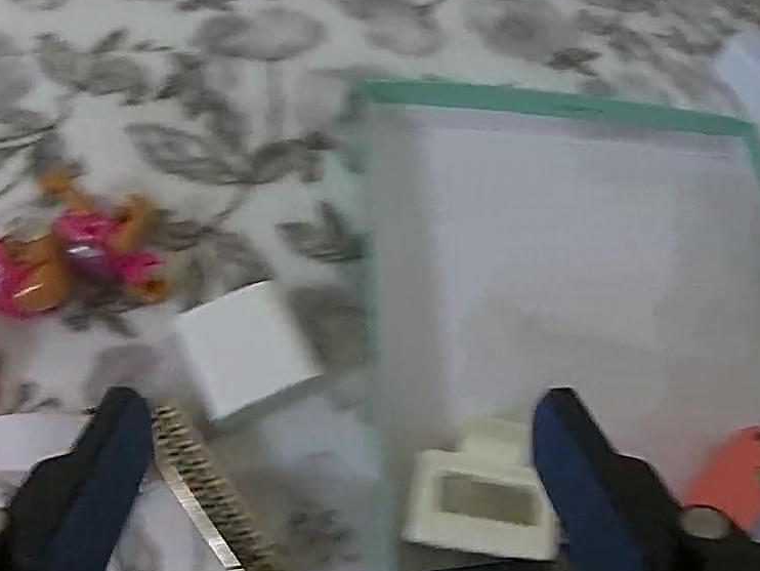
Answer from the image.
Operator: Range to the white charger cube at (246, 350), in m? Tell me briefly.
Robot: Close to 0.222 m.
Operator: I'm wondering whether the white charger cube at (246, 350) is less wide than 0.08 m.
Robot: Yes.
